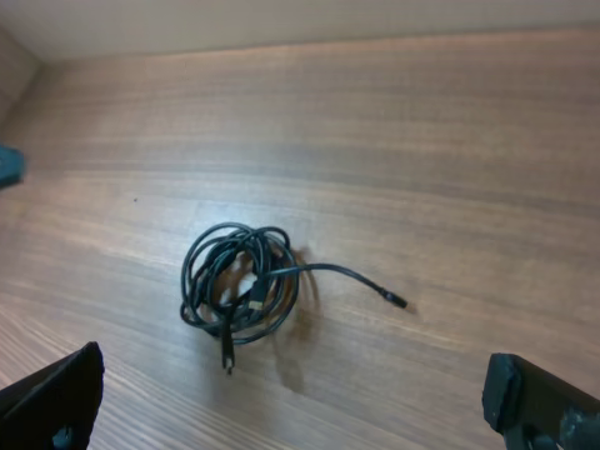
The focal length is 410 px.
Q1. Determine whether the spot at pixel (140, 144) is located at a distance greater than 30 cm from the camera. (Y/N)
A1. Y

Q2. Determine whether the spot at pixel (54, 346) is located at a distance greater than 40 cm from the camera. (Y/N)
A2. Y

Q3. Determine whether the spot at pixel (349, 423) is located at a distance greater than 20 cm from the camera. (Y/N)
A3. Y

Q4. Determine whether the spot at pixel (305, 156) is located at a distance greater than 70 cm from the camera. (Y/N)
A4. N

